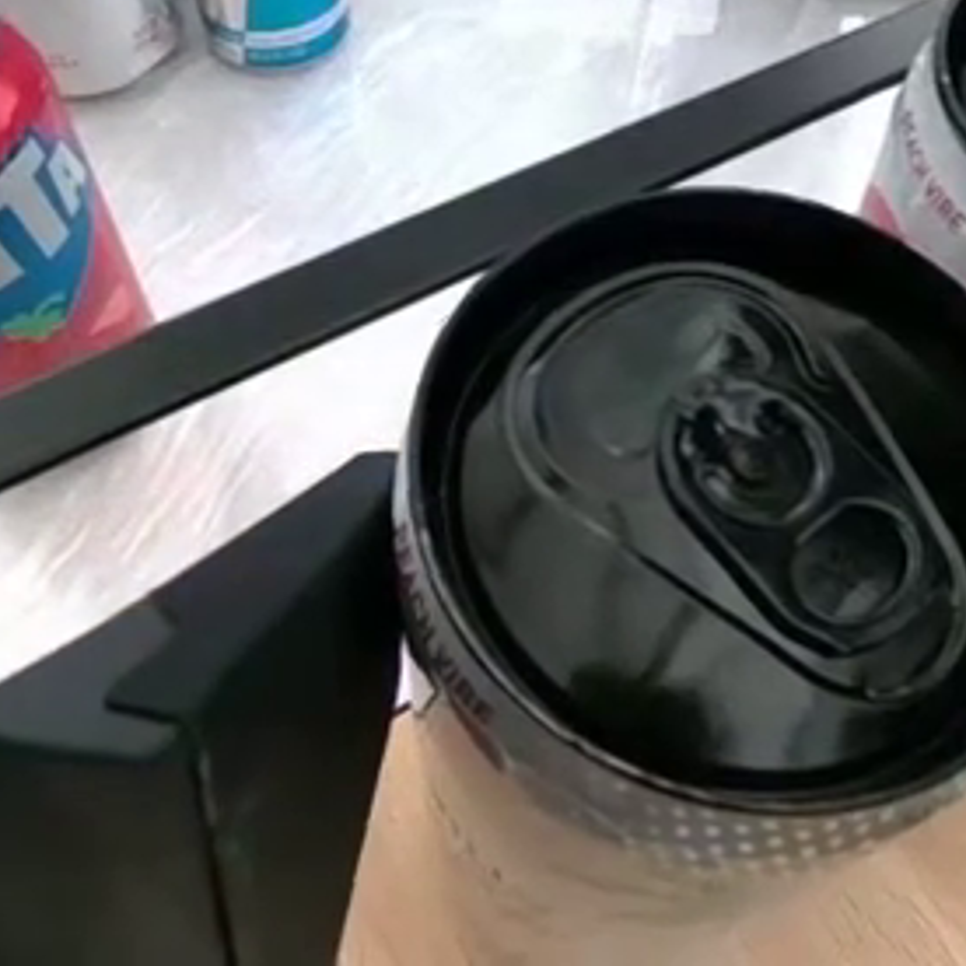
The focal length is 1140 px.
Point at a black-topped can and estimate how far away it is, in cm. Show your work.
Position in the image: (726, 530)
Endpoints: (740, 194), (740, 845)
Apparent span = 845 − 194 = 651 px
Real span ≈ 5.4 cm
Distance = focal length × real span ÷ apparent span = 1140 × 5.4 ÷ 651 = 9.5 cm
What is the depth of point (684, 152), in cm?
14.0
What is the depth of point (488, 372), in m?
0.097
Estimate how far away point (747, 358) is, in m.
0.101
